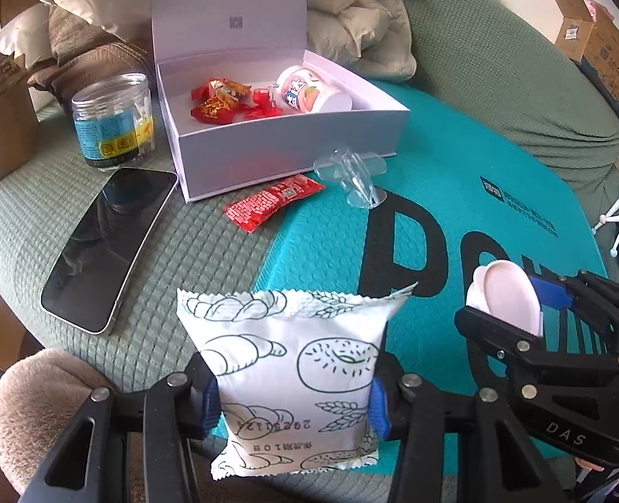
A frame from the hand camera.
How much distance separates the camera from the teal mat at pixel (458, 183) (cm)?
~28.9 cm

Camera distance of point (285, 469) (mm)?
~74 mm

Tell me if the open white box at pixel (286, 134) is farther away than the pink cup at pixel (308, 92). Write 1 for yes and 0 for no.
0

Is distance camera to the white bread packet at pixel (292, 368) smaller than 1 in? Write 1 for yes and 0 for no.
0

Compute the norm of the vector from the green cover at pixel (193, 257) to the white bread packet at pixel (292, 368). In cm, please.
~12.0 cm

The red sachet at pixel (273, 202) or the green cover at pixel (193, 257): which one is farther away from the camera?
The red sachet

